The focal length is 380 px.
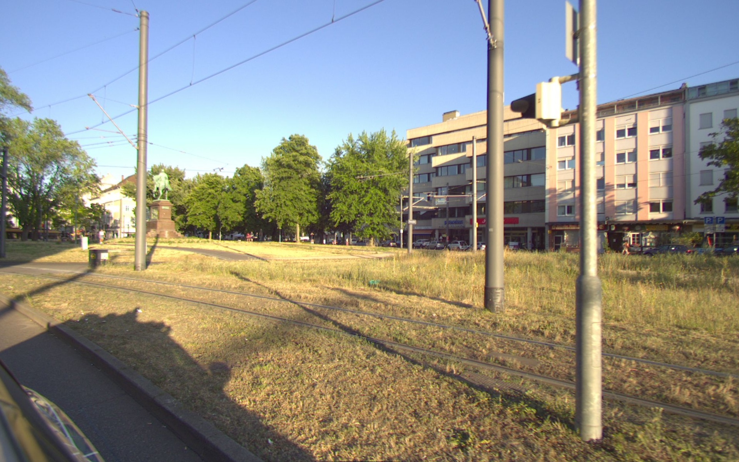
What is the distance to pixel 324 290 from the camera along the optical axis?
11.2 meters

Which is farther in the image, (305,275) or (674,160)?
(674,160)

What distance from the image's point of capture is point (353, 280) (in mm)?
12944

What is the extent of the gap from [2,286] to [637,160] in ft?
179

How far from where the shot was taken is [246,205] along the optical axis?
74.6 m

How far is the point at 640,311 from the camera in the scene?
7.78 m

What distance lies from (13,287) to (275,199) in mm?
46107

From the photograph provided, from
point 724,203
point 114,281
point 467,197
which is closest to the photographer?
point 114,281

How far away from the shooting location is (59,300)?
28.1ft

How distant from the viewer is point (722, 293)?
10.3 metres

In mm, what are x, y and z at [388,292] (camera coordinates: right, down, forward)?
(713, 1724, 10919)

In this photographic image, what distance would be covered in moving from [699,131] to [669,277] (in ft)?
131

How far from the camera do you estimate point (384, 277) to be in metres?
14.7

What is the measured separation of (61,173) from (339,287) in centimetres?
9190

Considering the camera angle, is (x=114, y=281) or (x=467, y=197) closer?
(x=114, y=281)

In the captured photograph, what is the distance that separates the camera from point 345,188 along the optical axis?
50.7 meters

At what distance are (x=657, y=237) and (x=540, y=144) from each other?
24396mm

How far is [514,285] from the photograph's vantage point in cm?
1284

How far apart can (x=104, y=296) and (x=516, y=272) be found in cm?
1309

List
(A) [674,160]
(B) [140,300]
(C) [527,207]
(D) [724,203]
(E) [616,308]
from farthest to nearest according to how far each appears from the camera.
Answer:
(C) [527,207]
(A) [674,160]
(D) [724,203]
(B) [140,300]
(E) [616,308]

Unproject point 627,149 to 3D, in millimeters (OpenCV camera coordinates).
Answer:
(30996, -9126, 45214)

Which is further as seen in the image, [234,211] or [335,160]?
[234,211]

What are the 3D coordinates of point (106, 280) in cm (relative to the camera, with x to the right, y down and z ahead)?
(-924, 176, 1375)
